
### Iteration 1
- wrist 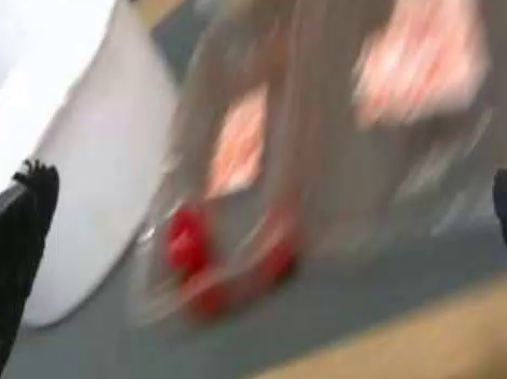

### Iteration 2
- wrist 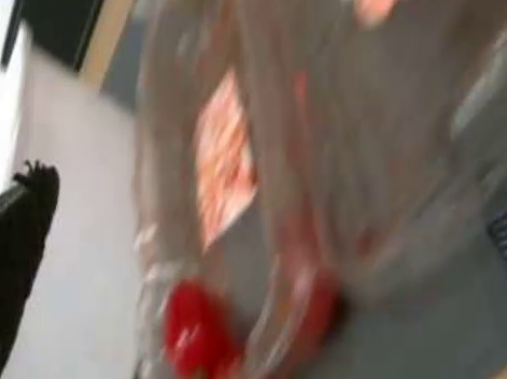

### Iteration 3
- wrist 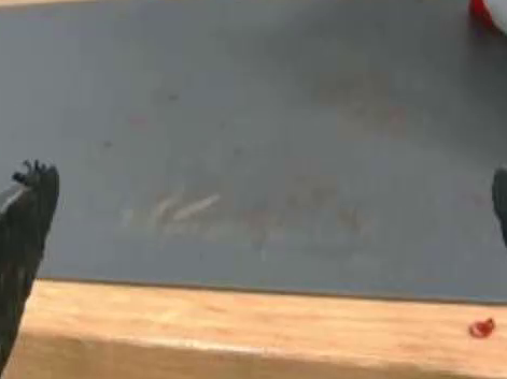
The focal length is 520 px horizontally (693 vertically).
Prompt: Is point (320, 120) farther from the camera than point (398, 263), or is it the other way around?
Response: point (320, 120)

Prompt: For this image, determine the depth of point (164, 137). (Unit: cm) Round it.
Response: about 30 cm

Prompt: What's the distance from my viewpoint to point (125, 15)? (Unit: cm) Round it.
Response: about 51 cm

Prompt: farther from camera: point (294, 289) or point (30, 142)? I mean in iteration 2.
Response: point (30, 142)

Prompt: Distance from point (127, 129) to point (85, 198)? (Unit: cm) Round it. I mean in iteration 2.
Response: about 6 cm

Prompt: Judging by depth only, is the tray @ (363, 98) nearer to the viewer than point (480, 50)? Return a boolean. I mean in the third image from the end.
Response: false

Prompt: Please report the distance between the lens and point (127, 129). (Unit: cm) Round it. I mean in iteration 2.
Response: about 33 cm

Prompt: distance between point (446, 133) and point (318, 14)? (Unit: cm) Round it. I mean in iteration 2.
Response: about 8 cm

